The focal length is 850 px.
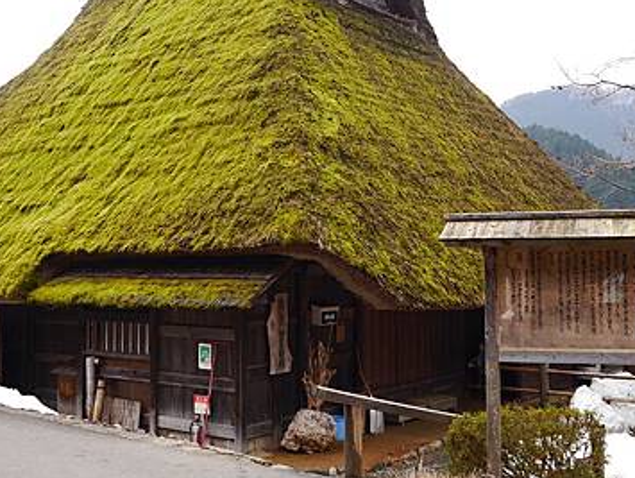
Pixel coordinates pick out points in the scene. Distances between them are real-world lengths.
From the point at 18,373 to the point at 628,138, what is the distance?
385 inches

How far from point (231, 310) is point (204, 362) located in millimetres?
773

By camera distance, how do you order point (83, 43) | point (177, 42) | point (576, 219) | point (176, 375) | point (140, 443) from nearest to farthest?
point (576, 219) → point (140, 443) → point (176, 375) → point (177, 42) → point (83, 43)

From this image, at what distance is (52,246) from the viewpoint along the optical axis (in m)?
11.4

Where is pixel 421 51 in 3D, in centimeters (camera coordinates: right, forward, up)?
(210, 1697, 381)

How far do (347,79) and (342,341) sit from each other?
4.10m

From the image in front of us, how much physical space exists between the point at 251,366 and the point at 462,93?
30.0 ft

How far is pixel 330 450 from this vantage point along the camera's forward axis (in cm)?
1014

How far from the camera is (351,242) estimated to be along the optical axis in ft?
30.7

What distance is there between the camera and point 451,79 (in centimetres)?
1727

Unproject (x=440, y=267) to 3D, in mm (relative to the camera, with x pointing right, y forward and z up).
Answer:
(1534, 10516, -352)

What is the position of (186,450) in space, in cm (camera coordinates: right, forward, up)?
(-126, 832, -204)

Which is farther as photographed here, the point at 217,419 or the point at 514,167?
the point at 514,167

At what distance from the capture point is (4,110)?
55.9ft

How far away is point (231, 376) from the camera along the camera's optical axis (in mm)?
10023

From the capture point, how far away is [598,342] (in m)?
6.46

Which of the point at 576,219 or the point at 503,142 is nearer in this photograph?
the point at 576,219

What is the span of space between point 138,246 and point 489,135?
8380mm

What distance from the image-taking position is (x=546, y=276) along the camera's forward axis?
21.9ft

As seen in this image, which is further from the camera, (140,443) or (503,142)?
(503,142)

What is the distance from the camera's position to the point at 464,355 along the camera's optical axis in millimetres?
14418

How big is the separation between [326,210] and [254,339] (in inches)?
72.5

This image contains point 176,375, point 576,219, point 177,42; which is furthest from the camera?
point 177,42
